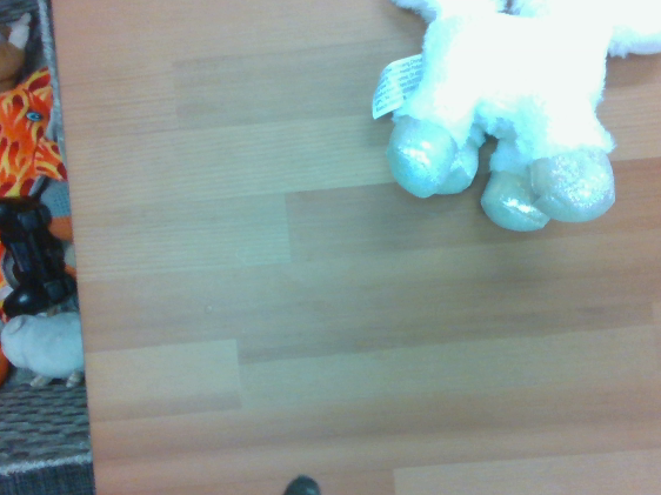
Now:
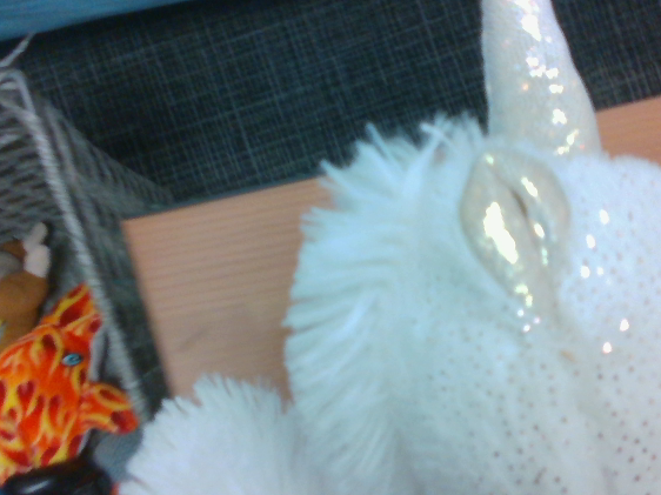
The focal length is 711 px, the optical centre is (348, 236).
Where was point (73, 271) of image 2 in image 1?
[43, 57]
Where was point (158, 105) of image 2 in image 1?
out of view
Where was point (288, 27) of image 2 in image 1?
out of view
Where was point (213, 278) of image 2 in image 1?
out of view
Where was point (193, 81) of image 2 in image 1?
out of view
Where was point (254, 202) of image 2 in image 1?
out of view
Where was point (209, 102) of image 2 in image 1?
out of view
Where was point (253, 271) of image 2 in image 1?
out of view
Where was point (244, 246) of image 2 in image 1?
out of view
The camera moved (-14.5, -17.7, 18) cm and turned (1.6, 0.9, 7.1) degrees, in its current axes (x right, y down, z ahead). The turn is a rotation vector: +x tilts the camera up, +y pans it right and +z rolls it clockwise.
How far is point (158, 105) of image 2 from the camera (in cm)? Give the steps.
Same point in image 1: out of view, so can't triangulate
Depth ≈ 58.6 cm
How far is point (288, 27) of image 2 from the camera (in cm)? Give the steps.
Same point in image 1: out of view, so can't triangulate
Depth ≈ 58.5 cm
